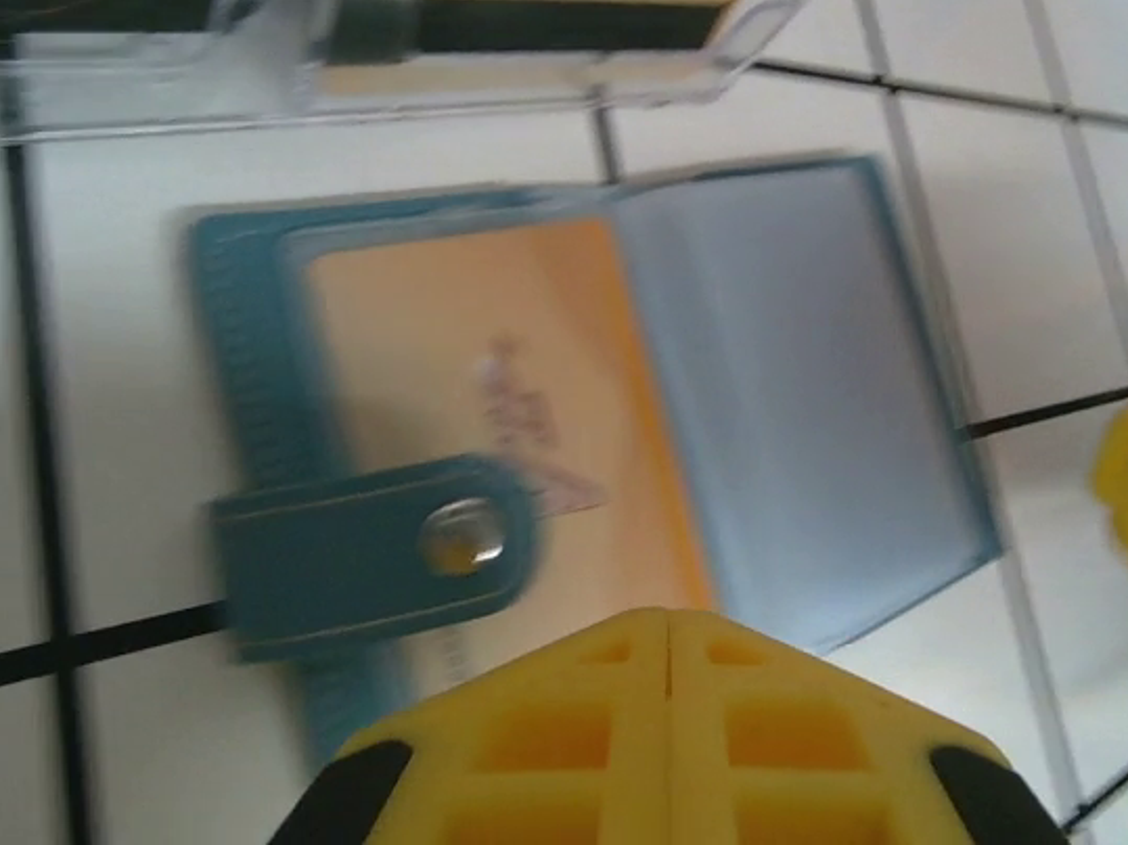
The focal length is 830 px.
the snap strap width estimate: 0.8 inches.
the snap strap major axis length: 1.6 inches.
Euclidean distance the orange card at (476, 367) to the snap strap at (371, 555): 1.6 inches.
camera depth of the orange card: 5.3 inches.
